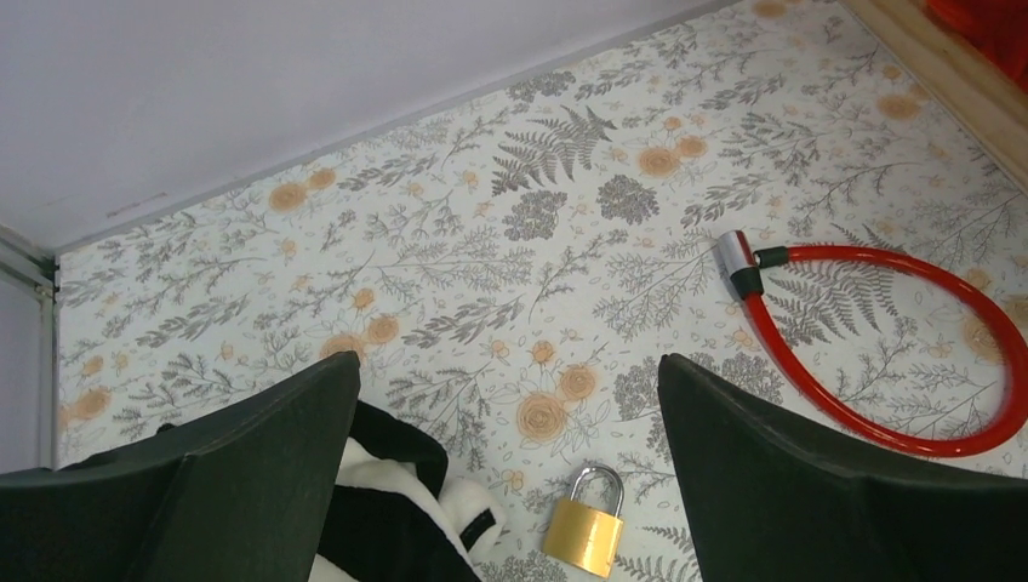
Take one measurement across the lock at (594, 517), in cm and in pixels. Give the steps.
Actual span ≈ 4.6 cm
Edges: (558, 505), (622, 527)
Span in pixels = √((622 - 558)² + (527 - 505)²) = 68 px
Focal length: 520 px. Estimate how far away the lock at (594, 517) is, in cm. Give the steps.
Distance = focal length × actual span / span in pixels = 520 × 4.6 / 68 = 35.2 cm
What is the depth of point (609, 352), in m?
0.434
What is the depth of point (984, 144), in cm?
49.8
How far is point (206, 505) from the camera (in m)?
0.077
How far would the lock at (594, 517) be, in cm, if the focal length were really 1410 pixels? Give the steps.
Distance = focal length × actual span / span in pixels = 1410 × 4.6 / 68 = 95.4 cm
